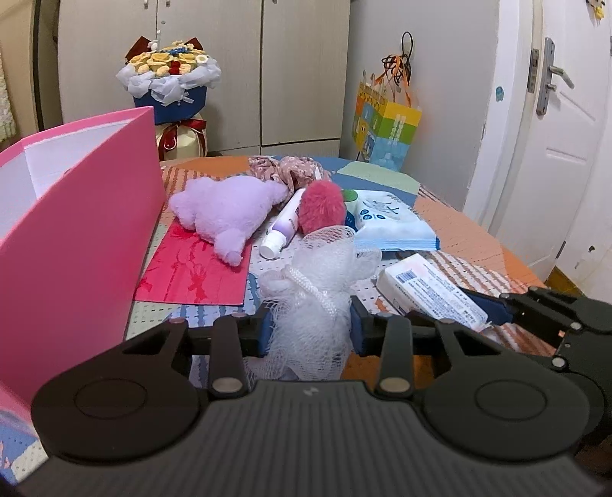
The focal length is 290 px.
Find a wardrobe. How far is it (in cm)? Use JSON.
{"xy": [277, 99], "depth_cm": 92.7}
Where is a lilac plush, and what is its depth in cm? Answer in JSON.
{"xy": [226, 211], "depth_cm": 22.0}
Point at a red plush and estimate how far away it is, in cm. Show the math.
Pixel: (321, 207)
Edges: (297, 210), (343, 199)
Size in pixels = √((343 − 297)² + (210 − 199)²) = 47 px
Real size ≈ 3.9 cm
Distance from the camera = focal length × real size ÷ size in pixels = 290 × 3.9 ÷ 47 = 24.1 cm
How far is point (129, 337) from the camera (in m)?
0.155
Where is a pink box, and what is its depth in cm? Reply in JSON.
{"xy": [83, 195], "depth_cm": 11.8}
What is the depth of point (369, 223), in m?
0.229
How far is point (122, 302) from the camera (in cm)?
16.0
